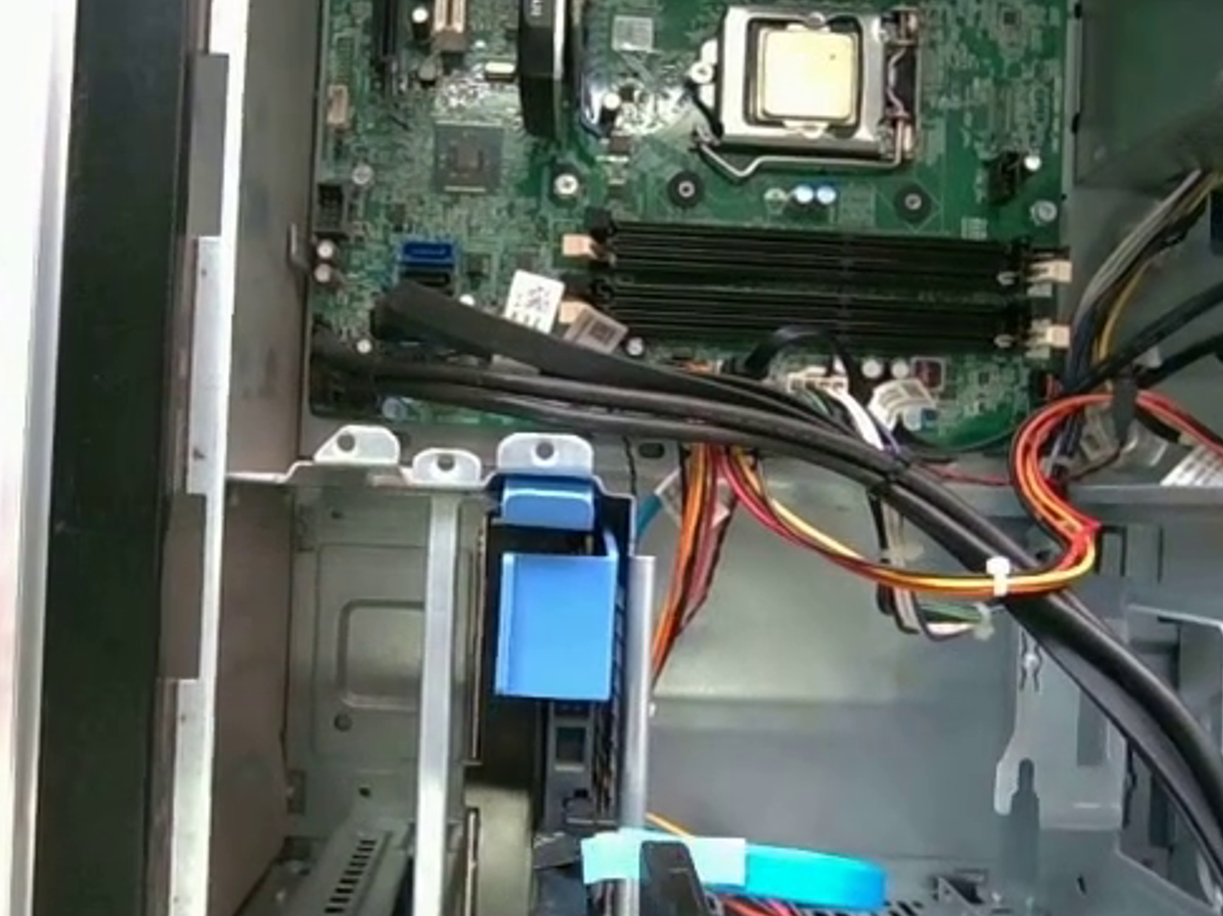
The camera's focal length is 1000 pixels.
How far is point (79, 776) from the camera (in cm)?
16.2
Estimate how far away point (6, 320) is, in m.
0.336
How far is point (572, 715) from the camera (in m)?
0.185
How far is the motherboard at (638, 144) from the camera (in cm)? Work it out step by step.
Real span ≈ 24.6 cm
Endpoints: (317, 133), (1062, 160)
Span in the image = sqrt((1062 - 317)^2 + (160 - 133)^2) = 745 px
Depth = focal length * real span / span in the image = 1000 * 24.6 / 745 = 33.0 cm
